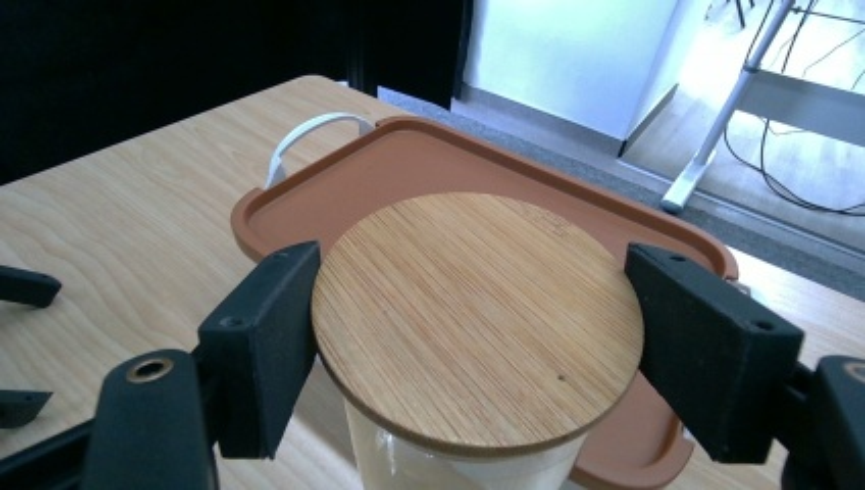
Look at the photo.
(1) Determine whether the round wooden lid seen at 478,321 is narrower than 4 cm.
Solution: No.
(2) i need the depth for the white handle seen at 337,117
Solution: Approximately 30.4 cm.
